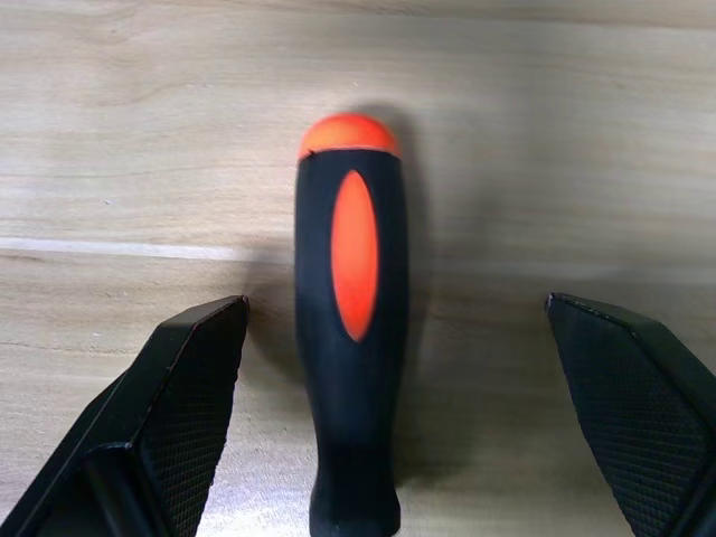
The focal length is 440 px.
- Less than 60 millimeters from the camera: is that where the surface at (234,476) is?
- no
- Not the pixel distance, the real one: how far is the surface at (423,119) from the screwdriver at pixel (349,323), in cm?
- They're about 6.0 centimeters apart.
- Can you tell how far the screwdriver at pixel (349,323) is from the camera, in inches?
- I'd say 3.5 inches.
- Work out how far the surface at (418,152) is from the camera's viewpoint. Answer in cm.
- Estimated at 11.3 centimeters.
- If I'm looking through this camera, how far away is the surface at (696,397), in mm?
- The depth is 60 millimeters.
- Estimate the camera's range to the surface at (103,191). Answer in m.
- I'd say 0.115 meters.
